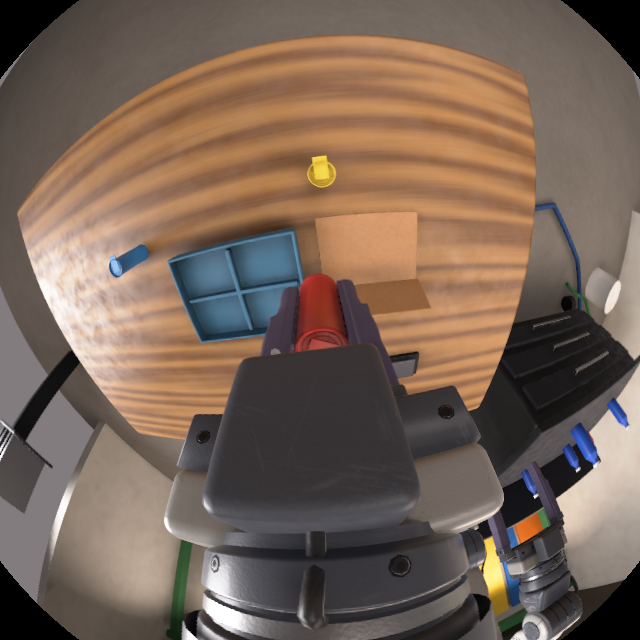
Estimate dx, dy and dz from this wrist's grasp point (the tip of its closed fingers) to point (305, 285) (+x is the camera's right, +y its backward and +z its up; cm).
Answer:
(-0.9, 0.6, 0.5)

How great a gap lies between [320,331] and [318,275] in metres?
0.063

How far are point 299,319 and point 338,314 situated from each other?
2.1 cm

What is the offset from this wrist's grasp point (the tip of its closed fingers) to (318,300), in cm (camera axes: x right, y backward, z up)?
(0.0, 3.3, -0.7)

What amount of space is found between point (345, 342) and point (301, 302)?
43mm

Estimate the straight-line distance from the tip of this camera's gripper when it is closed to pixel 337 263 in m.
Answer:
0.170

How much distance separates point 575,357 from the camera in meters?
0.796

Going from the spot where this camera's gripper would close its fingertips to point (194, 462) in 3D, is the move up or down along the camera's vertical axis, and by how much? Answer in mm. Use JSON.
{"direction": "down", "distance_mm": 56}

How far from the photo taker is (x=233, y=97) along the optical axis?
0.197 m

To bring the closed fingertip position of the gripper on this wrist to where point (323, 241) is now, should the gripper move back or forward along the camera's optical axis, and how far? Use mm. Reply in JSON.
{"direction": "forward", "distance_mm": 140}

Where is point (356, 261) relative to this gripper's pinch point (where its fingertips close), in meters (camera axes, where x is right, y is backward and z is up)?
(0.051, -0.156, 0.063)

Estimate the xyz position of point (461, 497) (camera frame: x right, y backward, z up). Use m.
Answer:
(0.029, -0.034, -0.037)

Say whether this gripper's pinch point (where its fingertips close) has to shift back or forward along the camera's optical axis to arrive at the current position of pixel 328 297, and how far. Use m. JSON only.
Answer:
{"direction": "back", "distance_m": 0.028}

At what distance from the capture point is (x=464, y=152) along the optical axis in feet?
0.776

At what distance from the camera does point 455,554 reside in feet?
0.079

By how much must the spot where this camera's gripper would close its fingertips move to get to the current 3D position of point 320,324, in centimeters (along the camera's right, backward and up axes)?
(0.1, 5.4, -2.0)

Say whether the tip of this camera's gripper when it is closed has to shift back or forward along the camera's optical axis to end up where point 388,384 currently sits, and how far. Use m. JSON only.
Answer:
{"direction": "back", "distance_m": 0.127}

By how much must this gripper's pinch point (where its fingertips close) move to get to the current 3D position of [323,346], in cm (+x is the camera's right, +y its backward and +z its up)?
(0.3, 5.2, -3.1)

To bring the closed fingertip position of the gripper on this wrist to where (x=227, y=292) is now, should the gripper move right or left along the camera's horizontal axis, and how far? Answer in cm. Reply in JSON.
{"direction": "left", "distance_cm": 12.6}

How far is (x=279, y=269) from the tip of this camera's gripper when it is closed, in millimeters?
160
